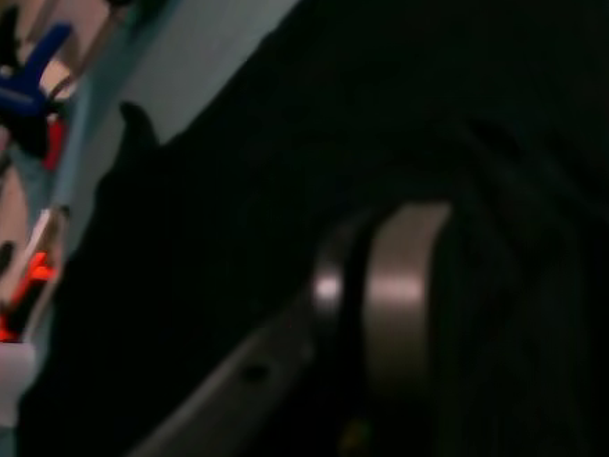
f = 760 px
Input: Please compare point (185, 57) and point (450, 186) and say which is nearer to the camera.
Output: Point (450, 186)
Input: Please compare point (562, 302) and point (337, 43) and say which is nearer to the camera.
Output: Point (562, 302)
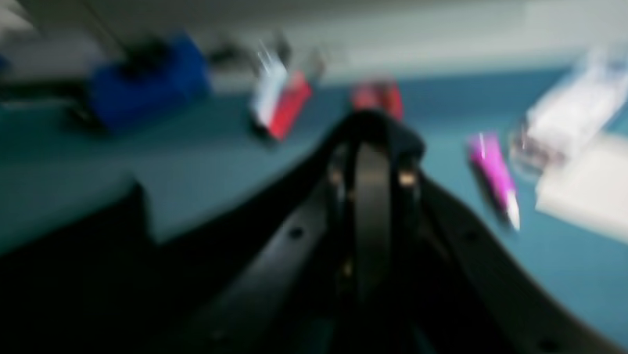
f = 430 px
Input: Please compare point (545, 334) and point (371, 13) and say which is nearer to the camera.
Output: Point (545, 334)
Input: Please compare point (18, 45) and point (231, 121) and say which is nearer to the camera.
Output: Point (231, 121)
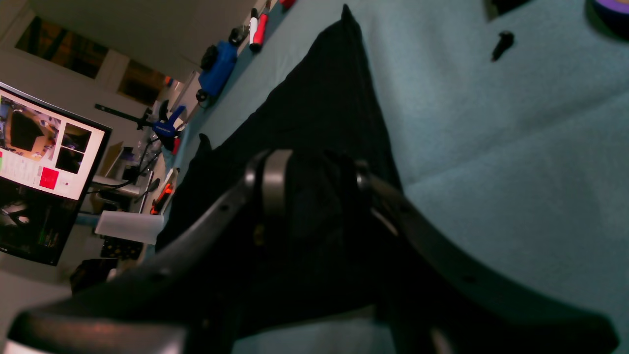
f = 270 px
Input: Please compare point (427, 38) and point (264, 142) and say which is nearer to the camera.
Output: Point (427, 38)
Input: Please compare point (361, 317) and point (165, 169) and say which is nearer to the camera.
Output: Point (361, 317)
